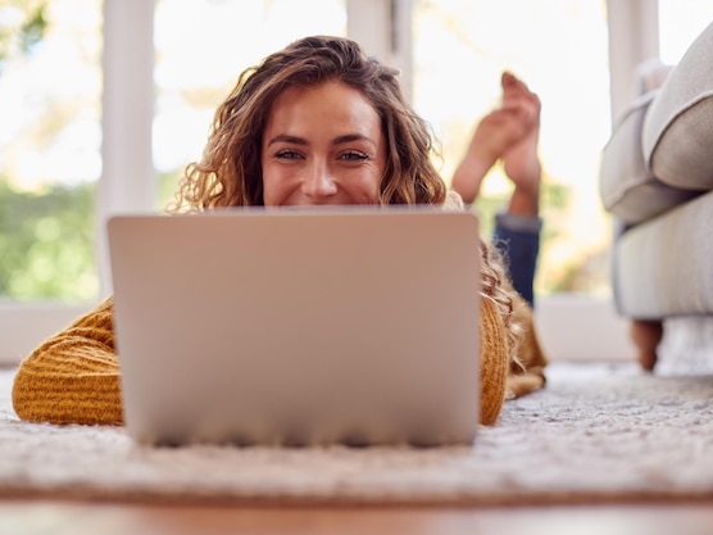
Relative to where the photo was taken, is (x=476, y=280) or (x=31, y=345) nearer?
(x=476, y=280)

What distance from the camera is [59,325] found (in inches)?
94.8

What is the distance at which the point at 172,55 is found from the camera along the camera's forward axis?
8.23 ft

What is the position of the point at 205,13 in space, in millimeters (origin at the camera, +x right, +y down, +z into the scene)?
(-470, -792, 2510)

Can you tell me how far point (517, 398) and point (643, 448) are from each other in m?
0.59

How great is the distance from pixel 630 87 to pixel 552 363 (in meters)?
0.87

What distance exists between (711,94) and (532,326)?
2.02 feet

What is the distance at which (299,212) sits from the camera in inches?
24.6

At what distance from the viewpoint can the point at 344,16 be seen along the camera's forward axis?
8.10 ft

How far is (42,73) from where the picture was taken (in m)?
2.52

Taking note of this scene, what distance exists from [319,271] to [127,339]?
0.56 ft

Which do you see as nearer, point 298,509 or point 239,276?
point 298,509

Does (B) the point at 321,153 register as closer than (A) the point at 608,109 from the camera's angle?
Yes

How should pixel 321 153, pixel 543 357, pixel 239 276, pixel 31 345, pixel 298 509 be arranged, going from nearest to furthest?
pixel 298 509, pixel 239 276, pixel 321 153, pixel 543 357, pixel 31 345

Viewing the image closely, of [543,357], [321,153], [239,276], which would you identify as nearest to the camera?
[239,276]

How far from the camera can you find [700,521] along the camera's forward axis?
51 centimetres

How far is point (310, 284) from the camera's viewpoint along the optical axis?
0.63 m

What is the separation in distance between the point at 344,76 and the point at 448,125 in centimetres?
131

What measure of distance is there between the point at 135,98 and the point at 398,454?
2.06 metres

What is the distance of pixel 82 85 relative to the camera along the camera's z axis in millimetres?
2509

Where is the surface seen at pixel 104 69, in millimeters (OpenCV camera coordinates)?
(-773, -605, 2465)

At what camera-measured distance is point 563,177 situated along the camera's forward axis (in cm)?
242

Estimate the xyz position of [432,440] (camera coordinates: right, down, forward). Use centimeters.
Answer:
(7, 15, 69)
